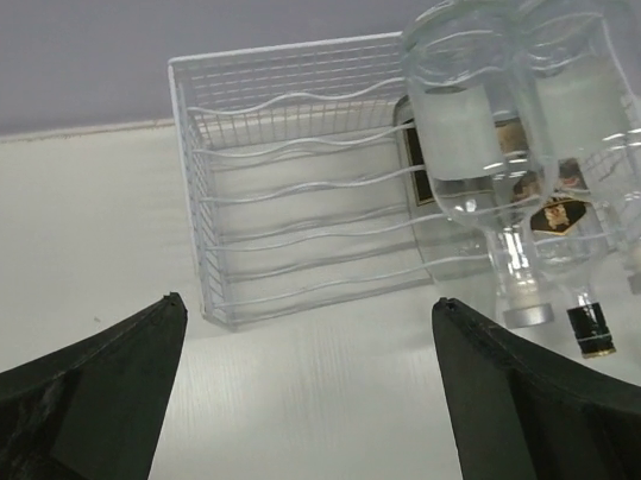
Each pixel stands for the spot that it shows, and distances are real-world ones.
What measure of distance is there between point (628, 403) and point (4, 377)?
0.104 m

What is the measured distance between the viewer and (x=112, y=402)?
100 mm

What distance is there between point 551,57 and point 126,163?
41.3 centimetres

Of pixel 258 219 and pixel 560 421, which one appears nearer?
pixel 560 421

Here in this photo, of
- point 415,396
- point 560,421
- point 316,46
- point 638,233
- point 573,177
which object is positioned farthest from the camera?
point 415,396

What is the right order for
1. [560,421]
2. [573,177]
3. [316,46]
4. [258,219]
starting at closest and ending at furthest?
[560,421]
[573,177]
[316,46]
[258,219]

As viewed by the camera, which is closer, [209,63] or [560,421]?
[560,421]

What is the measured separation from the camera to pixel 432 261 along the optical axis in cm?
47.9

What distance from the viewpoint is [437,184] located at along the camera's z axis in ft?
1.192

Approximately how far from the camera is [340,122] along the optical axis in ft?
1.670

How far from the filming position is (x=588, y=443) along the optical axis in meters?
0.061

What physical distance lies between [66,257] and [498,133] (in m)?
0.418

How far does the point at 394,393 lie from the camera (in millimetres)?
443

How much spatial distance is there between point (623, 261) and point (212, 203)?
37.0 centimetres

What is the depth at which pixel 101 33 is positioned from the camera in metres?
0.388

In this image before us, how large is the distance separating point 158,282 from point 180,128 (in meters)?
0.173

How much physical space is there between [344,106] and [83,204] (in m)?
0.290

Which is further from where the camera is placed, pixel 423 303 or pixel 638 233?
pixel 423 303

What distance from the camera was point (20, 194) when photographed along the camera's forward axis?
1.573 ft

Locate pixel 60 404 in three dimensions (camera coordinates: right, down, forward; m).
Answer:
(-0.045, 0.029, 0.080)

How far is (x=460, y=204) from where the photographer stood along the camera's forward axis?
13.85 inches

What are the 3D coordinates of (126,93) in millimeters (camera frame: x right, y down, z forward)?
(-193, -146, 466)

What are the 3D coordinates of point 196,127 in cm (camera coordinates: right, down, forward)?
(-12.4, -11.2, 47.0)
